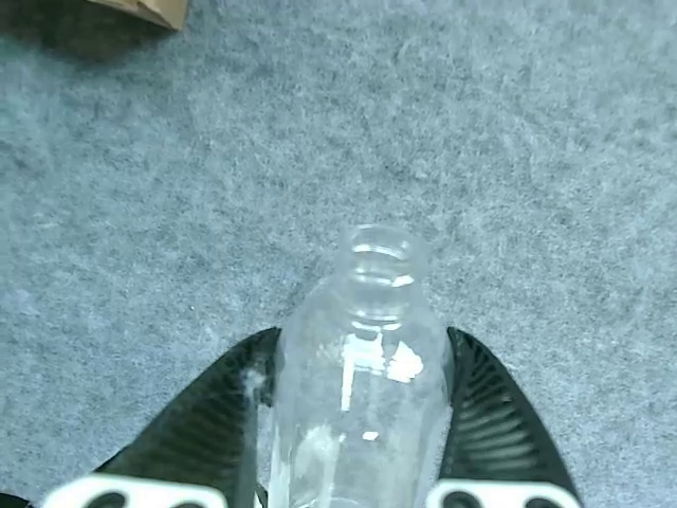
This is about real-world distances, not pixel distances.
So how far is point (x=34, y=61) from point (x=461, y=55)? Roughly is fine. Use a full sentence.
A straight line from point (x=34, y=61) to point (x=461, y=55) would be 18 centimetres long.

Quick one: depth of point (x=34, y=61)? Roughly is fine. Tell me briefly.
The camera sees point (x=34, y=61) at a depth of 19 centimetres.

point (x=11, y=198) further than 51 centimetres from cam
Answer yes or no.
no

distance from camera to point (x=229, y=188)? Roughly is fine. Tell me briefly.
The camera is separated from point (x=229, y=188) by 21 centimetres.

Is point (x=401, y=108) less than 34 centimetres from the camera? Answer yes or no.
yes

Which is farther out, point (x=461, y=55) or point (x=581, y=284)? Use a full sentence.
Between point (x=581, y=284) and point (x=461, y=55), the one that lies farther from the camera is point (x=581, y=284).

If I'm looking through this camera, how far away is point (x=475, y=202)? Roughly is fine. Tell me briefly.
The camera is separated from point (x=475, y=202) by 22 centimetres.

Q: distance between point (x=401, y=108) and point (x=475, y=202)? Roughly is fine. Use a full sentence.
The actual distance between point (x=401, y=108) and point (x=475, y=202) is close to 5 centimetres.

